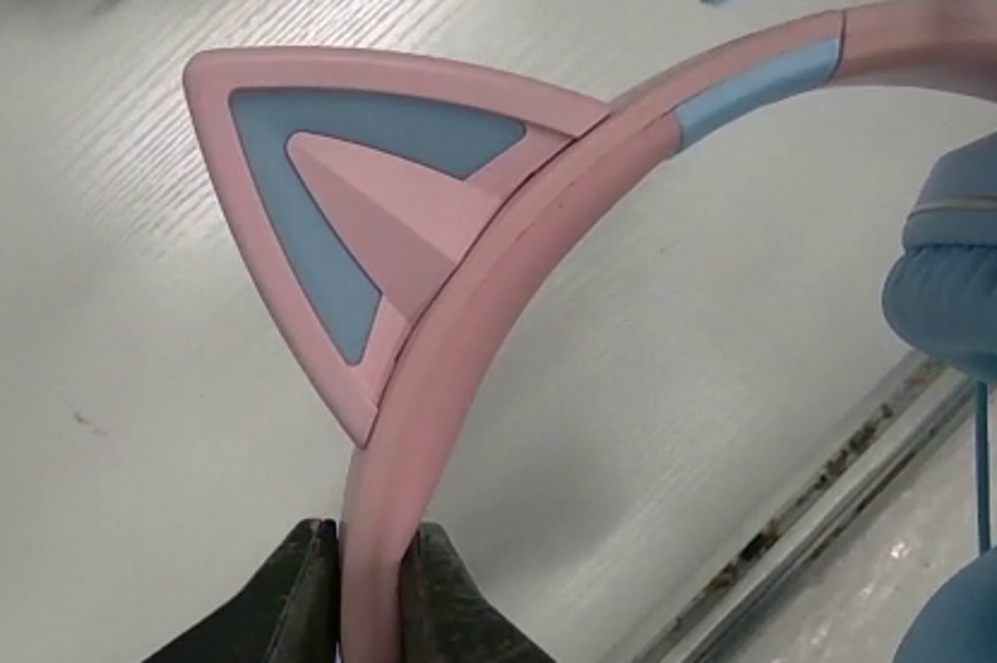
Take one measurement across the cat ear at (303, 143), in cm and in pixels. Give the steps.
Real size: about 4.0 cm
Endpoints: (191, 61), (460, 258)
Apparent size = sqrt((460 - 191)^2 + (258 - 61)^2) = 333 px
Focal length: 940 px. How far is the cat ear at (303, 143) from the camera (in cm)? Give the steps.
Depth = focal length * real size / apparent size = 940 * 4.0 / 333 = 11.3 cm
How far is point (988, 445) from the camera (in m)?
0.356
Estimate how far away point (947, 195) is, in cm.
14.2
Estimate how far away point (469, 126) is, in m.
0.115
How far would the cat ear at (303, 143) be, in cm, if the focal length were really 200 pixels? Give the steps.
Depth = focal length * real size / apparent size = 200 * 4.0 / 333 = 2.4 cm
